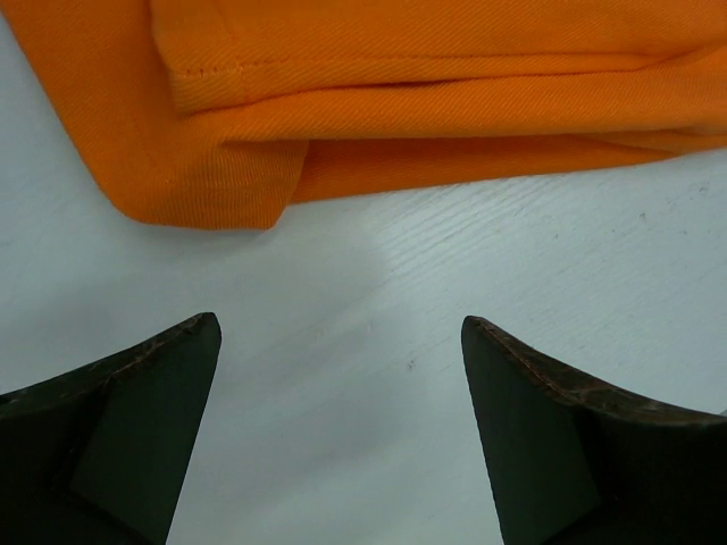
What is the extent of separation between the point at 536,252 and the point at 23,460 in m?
0.20

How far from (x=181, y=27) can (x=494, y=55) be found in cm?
9.9

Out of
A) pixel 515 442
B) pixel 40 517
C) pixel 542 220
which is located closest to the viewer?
pixel 40 517

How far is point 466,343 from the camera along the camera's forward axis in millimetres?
148

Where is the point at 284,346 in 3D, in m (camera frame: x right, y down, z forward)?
(-0.032, 0.032, 0.201)

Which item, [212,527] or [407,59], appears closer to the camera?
[407,59]

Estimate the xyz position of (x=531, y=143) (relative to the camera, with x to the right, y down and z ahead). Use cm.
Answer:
(7.5, -5.7, 18.9)

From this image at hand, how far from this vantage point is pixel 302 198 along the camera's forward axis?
183 mm

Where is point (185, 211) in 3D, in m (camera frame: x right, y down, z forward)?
(-0.057, -0.022, 0.150)

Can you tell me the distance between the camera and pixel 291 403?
208 millimetres

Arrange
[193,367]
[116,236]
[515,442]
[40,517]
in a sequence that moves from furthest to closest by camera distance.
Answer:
[116,236] → [193,367] → [515,442] → [40,517]

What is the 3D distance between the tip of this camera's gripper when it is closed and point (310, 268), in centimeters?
5.2

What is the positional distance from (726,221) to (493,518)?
200 mm

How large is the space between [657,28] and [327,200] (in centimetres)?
14.1

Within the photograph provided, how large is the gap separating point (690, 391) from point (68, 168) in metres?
0.33

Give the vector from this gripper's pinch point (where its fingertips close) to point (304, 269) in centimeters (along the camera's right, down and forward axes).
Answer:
(-1.6, -2.0, 4.5)

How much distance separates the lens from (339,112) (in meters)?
0.13

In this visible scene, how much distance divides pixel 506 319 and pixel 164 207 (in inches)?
6.31

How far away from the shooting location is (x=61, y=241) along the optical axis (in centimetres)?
17.4

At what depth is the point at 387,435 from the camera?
222mm

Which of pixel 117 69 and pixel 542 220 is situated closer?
pixel 117 69

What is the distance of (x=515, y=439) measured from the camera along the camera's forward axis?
101 mm

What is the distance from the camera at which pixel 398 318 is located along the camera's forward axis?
8.18 inches

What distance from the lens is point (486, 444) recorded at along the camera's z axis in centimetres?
12.4

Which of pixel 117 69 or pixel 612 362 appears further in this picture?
pixel 612 362

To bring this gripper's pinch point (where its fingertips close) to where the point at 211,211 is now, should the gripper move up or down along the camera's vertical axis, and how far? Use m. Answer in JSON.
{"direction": "up", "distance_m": 0.039}

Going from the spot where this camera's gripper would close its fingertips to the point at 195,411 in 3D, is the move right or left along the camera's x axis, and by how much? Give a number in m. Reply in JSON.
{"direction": "left", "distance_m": 0.042}
